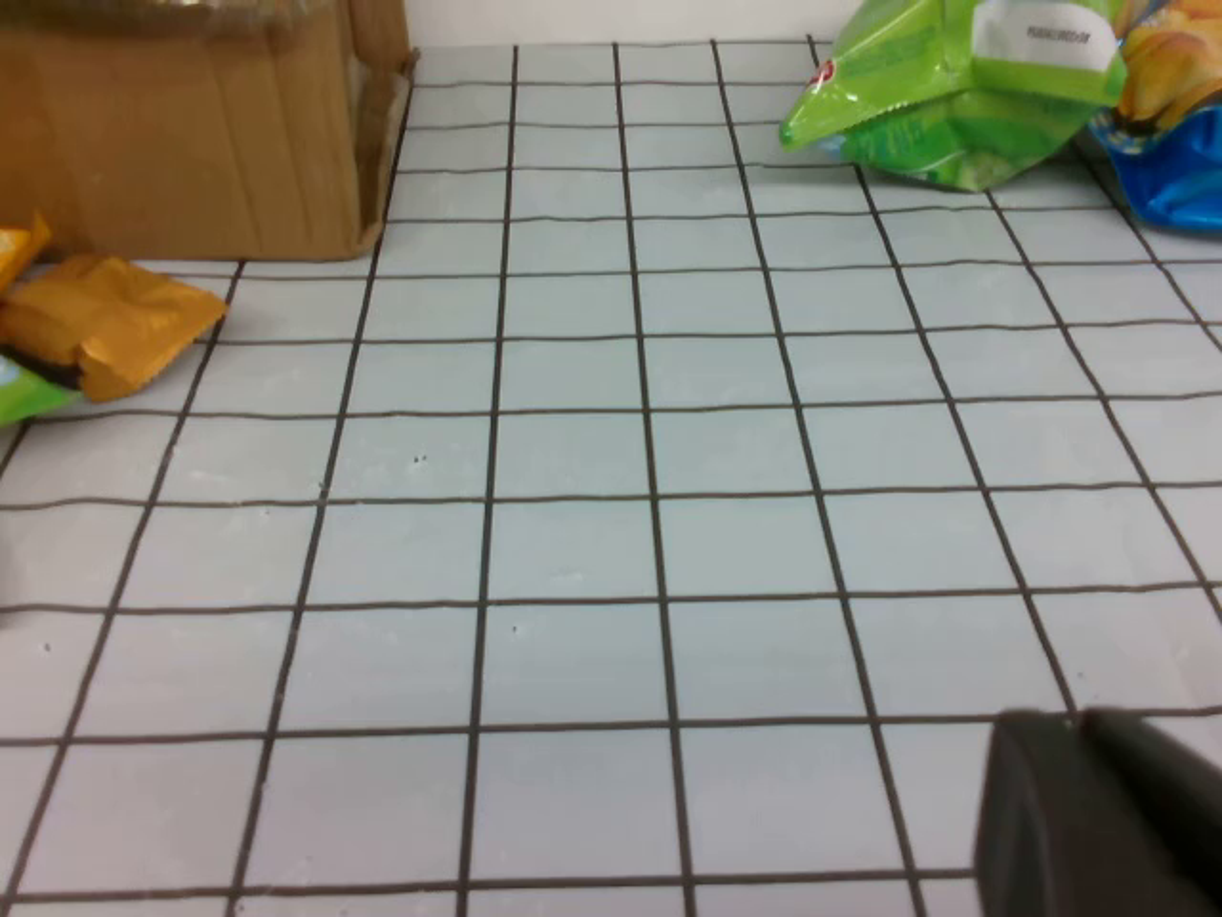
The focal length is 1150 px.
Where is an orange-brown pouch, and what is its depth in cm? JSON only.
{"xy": [105, 316], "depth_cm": 36.8}
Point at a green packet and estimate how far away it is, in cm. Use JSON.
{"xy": [955, 86], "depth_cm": 44.1}
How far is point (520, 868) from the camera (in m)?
0.267
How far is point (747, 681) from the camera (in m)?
0.305
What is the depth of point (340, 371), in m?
0.390
